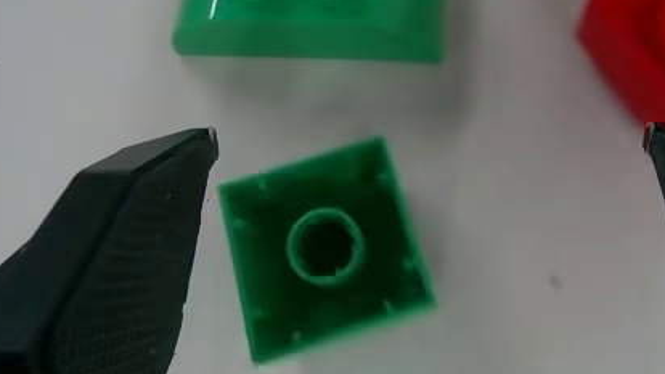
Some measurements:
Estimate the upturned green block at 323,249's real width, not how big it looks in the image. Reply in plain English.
The width of the upturned green block at 323,249 is 3.3 centimeters.
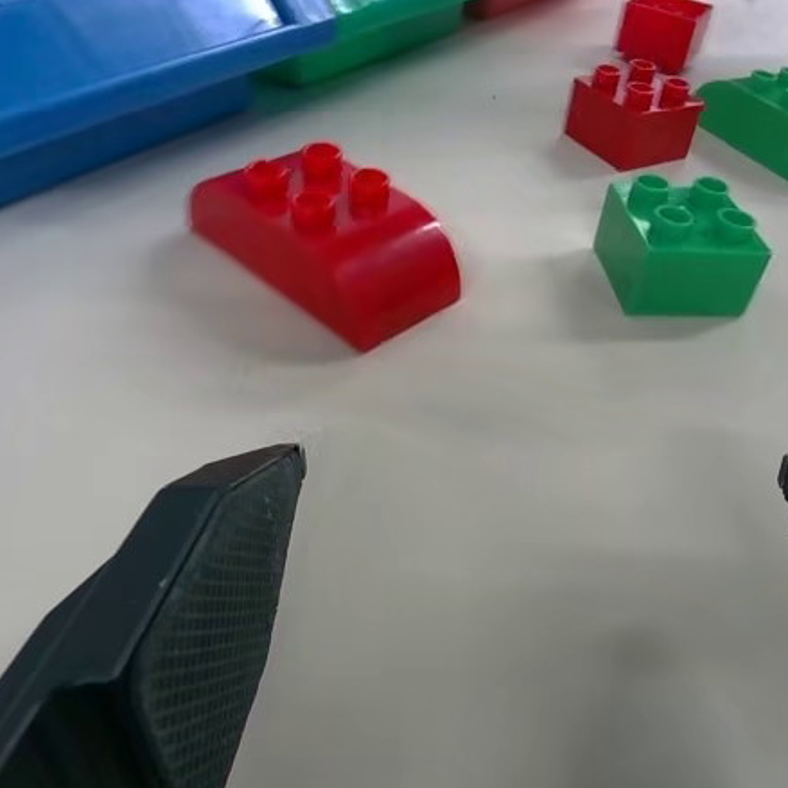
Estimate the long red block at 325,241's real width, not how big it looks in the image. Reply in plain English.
The width of the long red block at 325,241 is 3.5 centimeters.
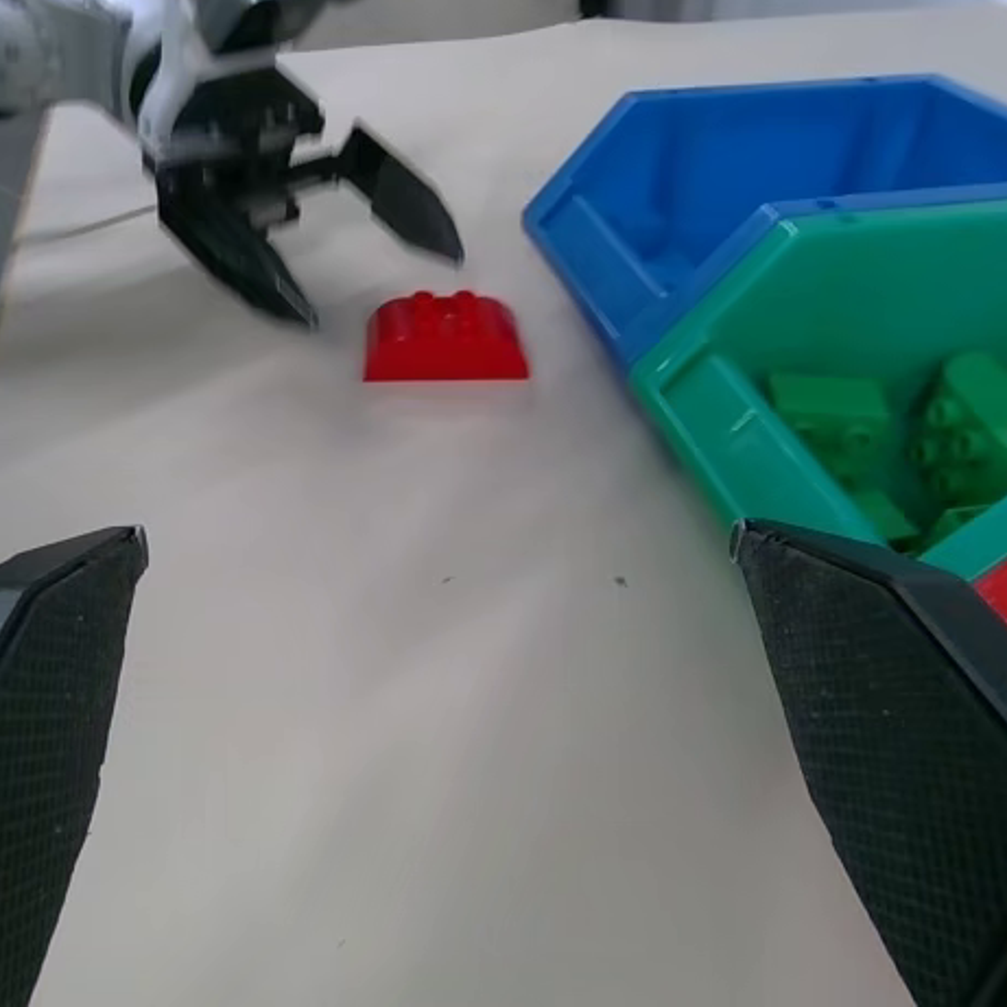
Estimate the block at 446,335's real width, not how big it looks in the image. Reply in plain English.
The width of the block at 446,335 is 3.2 centimeters.
